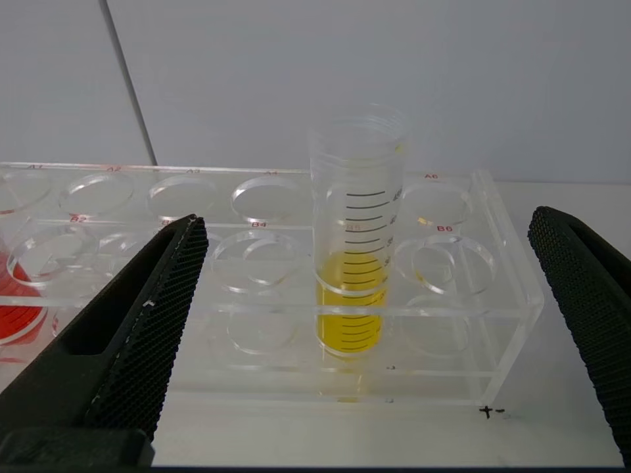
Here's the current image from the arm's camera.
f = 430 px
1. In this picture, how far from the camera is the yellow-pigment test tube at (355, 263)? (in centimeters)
13.9 cm
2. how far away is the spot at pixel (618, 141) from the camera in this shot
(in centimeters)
28.9 cm
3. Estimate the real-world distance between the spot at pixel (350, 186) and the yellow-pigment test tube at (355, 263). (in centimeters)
2.9 cm
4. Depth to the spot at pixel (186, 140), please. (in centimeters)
30.7 cm
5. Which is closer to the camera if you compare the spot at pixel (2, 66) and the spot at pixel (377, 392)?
The spot at pixel (377, 392)
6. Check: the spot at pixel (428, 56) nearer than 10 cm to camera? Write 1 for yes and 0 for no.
0
